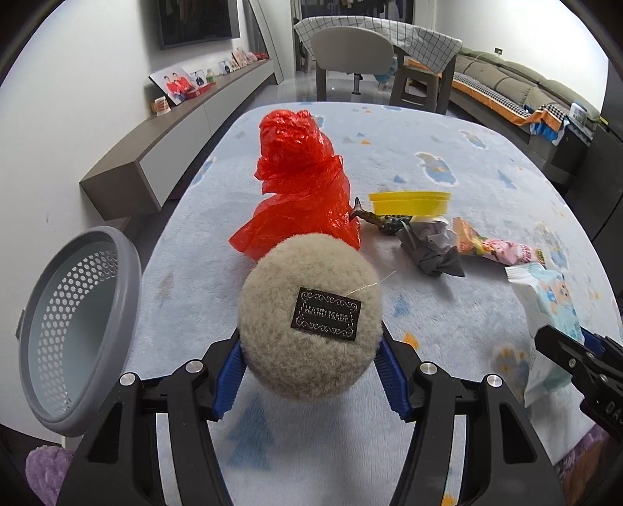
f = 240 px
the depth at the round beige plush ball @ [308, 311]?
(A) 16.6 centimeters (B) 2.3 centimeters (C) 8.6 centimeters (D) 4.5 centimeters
C
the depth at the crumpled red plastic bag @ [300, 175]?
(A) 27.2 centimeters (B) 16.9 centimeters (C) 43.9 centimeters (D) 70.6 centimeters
B
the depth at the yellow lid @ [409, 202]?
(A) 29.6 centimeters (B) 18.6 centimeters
B
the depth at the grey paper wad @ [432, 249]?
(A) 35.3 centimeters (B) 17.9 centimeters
B
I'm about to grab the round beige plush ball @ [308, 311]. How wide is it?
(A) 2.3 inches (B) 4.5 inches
A
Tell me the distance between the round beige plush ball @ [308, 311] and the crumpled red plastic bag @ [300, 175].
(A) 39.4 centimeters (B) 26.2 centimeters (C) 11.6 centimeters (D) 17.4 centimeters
C
